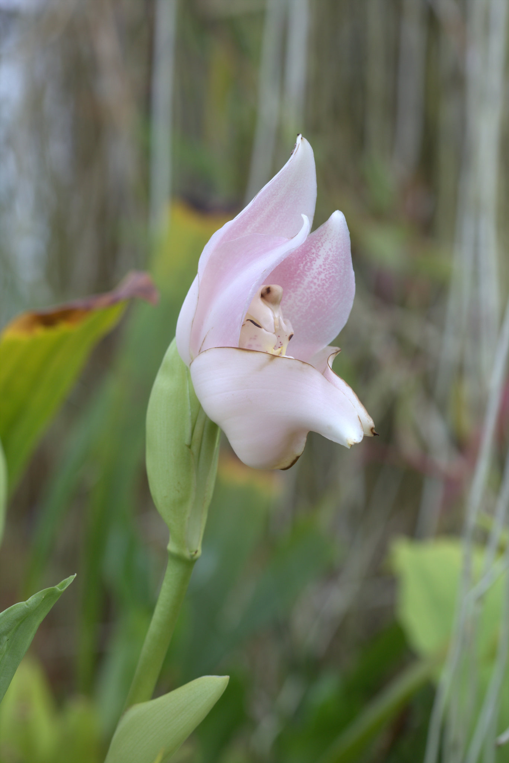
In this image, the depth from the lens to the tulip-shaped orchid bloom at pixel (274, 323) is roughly 19 centimeters.
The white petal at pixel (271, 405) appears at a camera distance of 18 centimeters.
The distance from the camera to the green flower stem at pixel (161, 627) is 20 centimeters.
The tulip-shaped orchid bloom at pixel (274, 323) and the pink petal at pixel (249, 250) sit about 2 centimeters from each other.
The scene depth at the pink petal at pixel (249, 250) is 19 centimeters.
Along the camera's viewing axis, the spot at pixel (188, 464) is 20 centimeters out.
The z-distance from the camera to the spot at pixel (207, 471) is 20 centimeters.
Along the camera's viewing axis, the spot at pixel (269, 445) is 18 centimeters out.
